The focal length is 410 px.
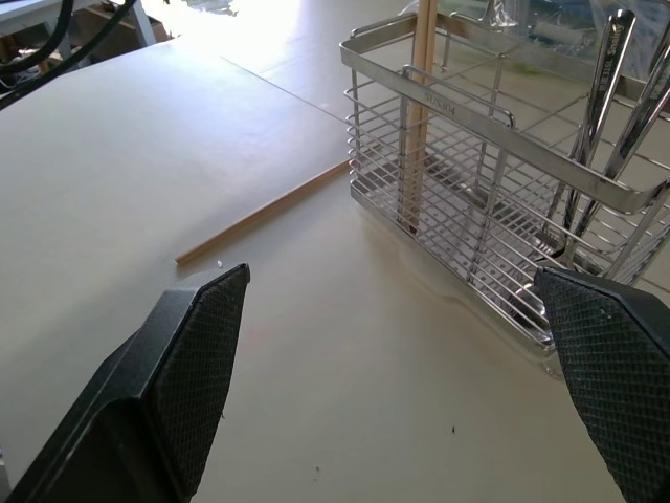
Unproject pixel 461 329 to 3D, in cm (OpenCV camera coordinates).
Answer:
(8.7, 5.2, 27.3)

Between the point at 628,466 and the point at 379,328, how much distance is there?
0.213 m

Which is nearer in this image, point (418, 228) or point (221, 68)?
point (418, 228)

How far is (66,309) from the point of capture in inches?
12.36

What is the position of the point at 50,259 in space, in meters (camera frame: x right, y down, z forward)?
(-0.243, 0.007, 0.355)

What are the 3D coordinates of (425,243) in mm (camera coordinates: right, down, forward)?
(76, -6, 329)

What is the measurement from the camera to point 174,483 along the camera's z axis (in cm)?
6.3

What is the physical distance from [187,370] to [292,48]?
0.674 m

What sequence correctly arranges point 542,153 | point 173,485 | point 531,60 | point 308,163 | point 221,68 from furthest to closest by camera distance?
1. point 221,68
2. point 308,163
3. point 531,60
4. point 542,153
5. point 173,485

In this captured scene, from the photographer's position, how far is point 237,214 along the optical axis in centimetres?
37.5

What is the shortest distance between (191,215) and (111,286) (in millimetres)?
93

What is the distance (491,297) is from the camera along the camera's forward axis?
0.925 ft

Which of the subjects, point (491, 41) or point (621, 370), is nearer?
point (621, 370)

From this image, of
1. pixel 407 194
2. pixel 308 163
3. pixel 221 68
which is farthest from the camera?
pixel 221 68

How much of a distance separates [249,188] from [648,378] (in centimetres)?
37.0

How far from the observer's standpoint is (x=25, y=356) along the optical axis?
28.8cm

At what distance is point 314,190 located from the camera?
0.390 metres

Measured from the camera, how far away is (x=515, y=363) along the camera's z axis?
251mm

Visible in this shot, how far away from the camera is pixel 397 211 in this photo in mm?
343

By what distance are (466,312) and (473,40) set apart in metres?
0.183

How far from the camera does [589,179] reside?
0.161 m

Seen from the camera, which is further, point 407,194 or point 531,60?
point 407,194

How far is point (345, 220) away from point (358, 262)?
0.050 m
